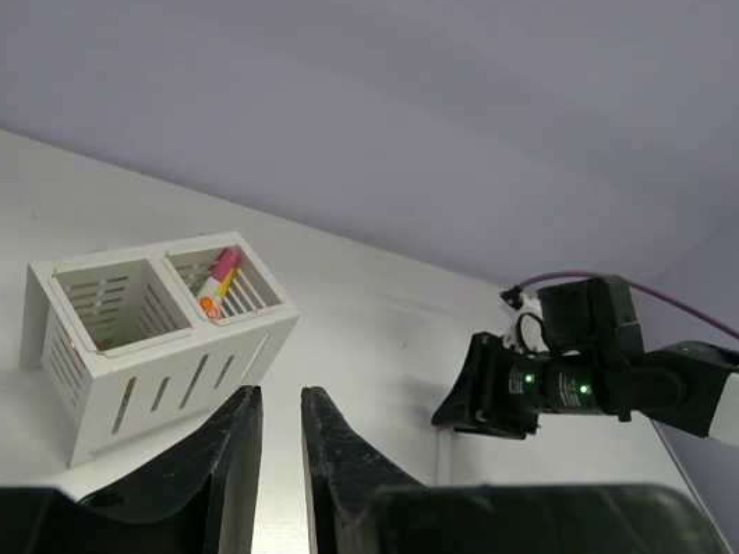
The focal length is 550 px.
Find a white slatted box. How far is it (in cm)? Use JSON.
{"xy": [127, 348], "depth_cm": 37.4}
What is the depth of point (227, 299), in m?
0.521
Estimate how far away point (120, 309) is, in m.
0.470
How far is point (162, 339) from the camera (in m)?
0.391
